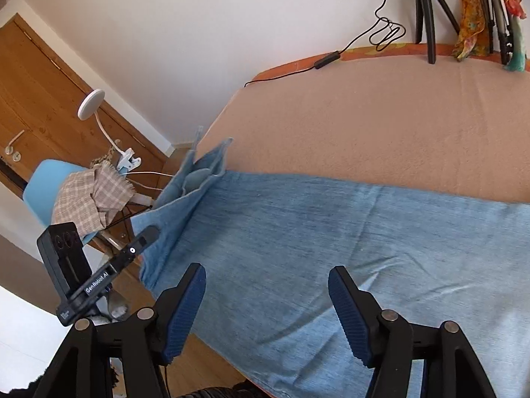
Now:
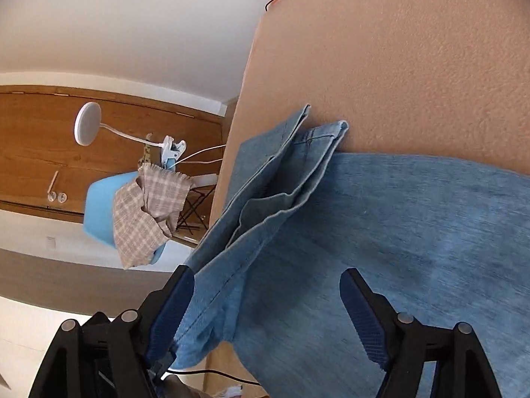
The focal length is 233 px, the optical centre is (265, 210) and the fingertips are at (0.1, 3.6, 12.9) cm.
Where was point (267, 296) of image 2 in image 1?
[192, 245]
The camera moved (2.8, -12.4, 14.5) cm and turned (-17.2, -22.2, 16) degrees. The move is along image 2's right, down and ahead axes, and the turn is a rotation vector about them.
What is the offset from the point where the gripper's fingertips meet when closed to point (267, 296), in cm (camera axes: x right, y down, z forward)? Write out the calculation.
In image 1: (192, 245)
Lens distortion: small
With the camera's turn undone = (192, 245) rotated by (17.2, 22.2, -16) degrees = (286, 180)
Shift in y = 180 - 296 = -116 px
Pixels from centre = 180 - 210 = -30 px
Depth = (focal length · move down - pixels from centre · move ahead) / shift = (233 · (-12.4) - (-30) · 14.5) / (-116) = (-2889.2 - (-435)) / (-116) = -2454.2 / (-116) = 21.2 cm
Right of the camera ≈ 0.3 cm
Down from the camera ≈ 8.2 cm
From the fingertips = (right, down, depth) - fingertips = (0.3, 8.2, 21.2) - (0.1, 3.6, 12.9) = (0.2, 4.6, 8.3) cm
Between the fingers? no
